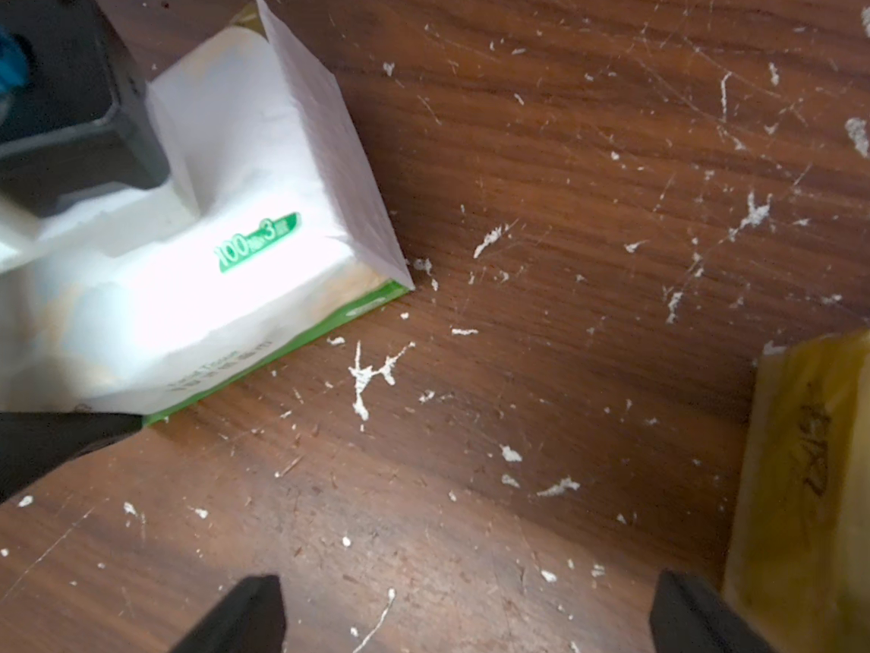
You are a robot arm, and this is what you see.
how much left or right till im lined up with the white tissue box at (137, 330)
Report lengths in inches.
Answer:
3.9 inches to the left.
Looking down the gripper's axis, how far ahead of the tips is the white tissue box at (137, 330)? Report lengths in inches.
Answer:
2.9 inches.
